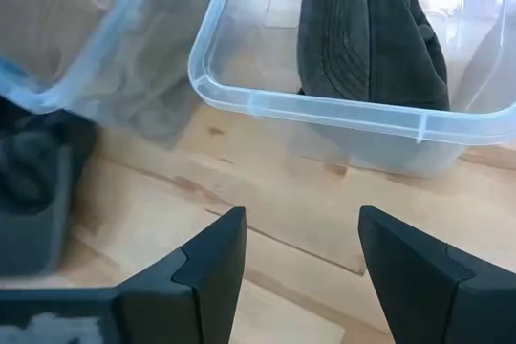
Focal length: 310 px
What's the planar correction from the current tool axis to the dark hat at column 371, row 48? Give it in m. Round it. 0.05 m to the right, 0.06 m up.
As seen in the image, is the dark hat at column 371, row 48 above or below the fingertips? Above.
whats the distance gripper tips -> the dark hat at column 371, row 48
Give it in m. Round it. Around 0.15 m.
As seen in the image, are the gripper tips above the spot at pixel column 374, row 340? Yes.
